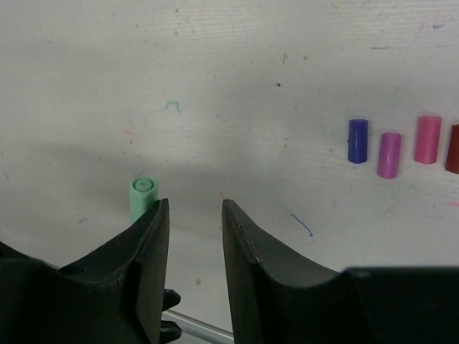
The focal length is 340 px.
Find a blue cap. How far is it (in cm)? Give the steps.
Location: (357, 143)
Opposite edges: (358, 119), (358, 163)
Span in pixels = 163 - 119 = 44 px
True span ≈ 3.1 cm
Distance = focal length · true span / span in pixels = 340 · 3.1 / 44 = 24.0 cm
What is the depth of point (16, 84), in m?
0.40
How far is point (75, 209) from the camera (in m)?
0.40
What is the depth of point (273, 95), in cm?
25.9
